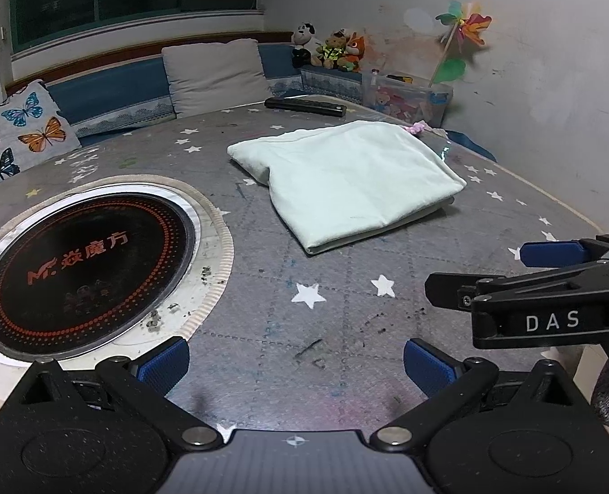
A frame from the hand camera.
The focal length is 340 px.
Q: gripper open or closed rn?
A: It's open, with a clear gap between the two blue-padded fingers.
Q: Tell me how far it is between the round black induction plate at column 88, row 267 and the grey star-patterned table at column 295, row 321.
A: approx 7.4 inches
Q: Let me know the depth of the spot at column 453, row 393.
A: About 2.8 inches.
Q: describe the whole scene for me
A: A grey table surface with white stars has a folded pale cloth on it and a round black plate with red markings at the left. Behind it are cushions, a few stuffed toys, a clear plastic bin and a colorful pinwheel against the wall. Black gripper parts with blue pads show along the bottom and right edges.
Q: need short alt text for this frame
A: Wrist-camera view of a folded pale cloth on a grey star-patterned table beside a round black cooking plate.
